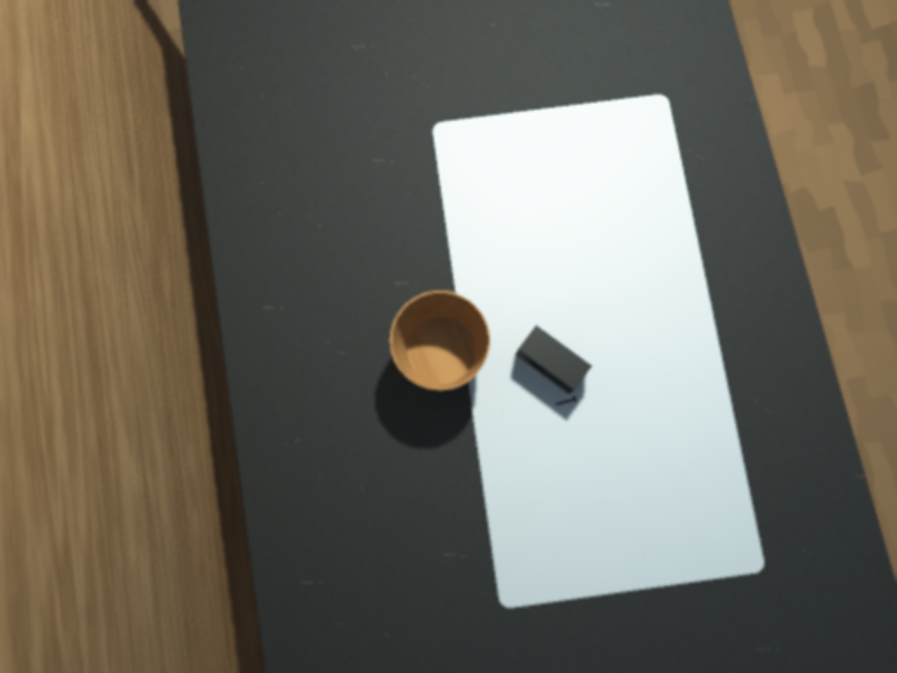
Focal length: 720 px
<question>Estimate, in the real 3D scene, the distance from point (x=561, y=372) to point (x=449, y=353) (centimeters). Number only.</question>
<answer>15.5</answer>
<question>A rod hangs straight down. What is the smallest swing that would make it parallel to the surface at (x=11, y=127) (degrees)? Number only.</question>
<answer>0</answer>
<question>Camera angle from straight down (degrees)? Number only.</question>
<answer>11</answer>
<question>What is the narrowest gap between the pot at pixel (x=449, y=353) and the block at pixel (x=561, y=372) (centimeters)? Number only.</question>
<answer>4.3</answer>
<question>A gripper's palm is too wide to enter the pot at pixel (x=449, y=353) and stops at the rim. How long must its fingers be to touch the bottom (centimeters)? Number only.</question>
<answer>8.2</answer>
